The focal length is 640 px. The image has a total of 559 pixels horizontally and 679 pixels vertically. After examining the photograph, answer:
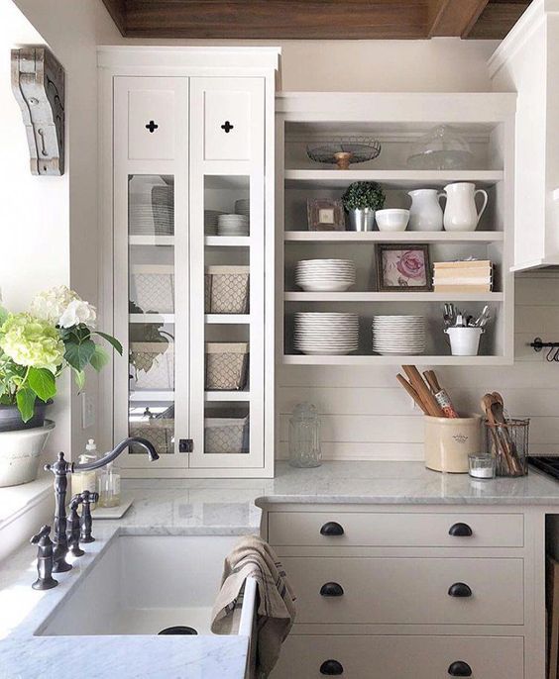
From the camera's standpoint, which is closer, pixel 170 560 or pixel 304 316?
pixel 170 560

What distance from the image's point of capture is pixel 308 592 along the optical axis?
2.17 m

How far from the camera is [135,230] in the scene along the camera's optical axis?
2361mm

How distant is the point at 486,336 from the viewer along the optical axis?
2609mm

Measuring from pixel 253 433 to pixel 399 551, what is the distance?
2.19ft

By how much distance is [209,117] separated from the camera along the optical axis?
7.73 ft

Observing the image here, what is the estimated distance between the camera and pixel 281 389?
8.91ft

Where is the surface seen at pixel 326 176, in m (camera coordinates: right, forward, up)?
(0.18, 2.47, 0.63)

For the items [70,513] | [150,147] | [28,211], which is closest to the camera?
[70,513]

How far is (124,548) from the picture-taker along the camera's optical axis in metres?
1.89

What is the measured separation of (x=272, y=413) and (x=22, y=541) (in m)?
0.98

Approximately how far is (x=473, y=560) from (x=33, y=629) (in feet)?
4.88

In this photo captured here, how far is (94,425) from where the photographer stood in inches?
91.0

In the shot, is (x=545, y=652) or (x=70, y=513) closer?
(x=70, y=513)

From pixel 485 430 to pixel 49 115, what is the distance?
1922mm

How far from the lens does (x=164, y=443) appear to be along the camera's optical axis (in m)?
2.39

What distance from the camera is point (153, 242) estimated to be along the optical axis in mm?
2365

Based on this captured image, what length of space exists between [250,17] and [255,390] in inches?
62.4

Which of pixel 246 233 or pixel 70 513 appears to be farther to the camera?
pixel 246 233

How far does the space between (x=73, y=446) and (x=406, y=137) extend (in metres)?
1.81

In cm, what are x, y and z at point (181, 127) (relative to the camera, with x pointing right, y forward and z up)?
(-36, 235, 79)

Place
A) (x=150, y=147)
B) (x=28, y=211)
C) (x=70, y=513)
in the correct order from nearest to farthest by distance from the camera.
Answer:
(x=70, y=513) < (x=28, y=211) < (x=150, y=147)

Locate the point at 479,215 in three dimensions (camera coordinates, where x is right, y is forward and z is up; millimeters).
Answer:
(785, 2500, 489)
